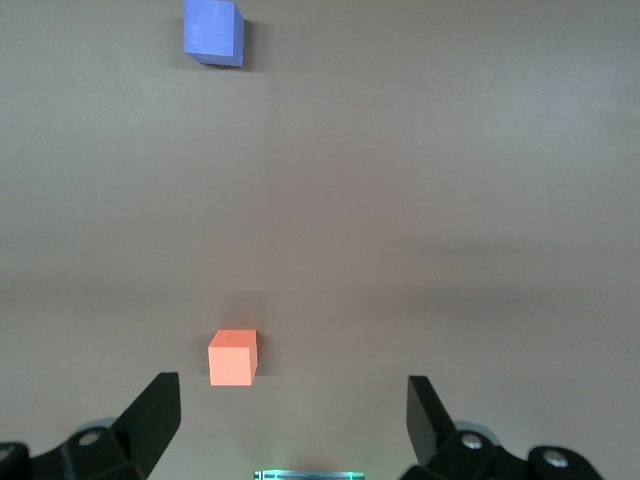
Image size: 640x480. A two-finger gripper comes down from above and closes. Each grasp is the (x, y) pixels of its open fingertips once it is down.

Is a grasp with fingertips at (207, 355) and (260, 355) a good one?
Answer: Yes

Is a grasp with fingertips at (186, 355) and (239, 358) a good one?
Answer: No

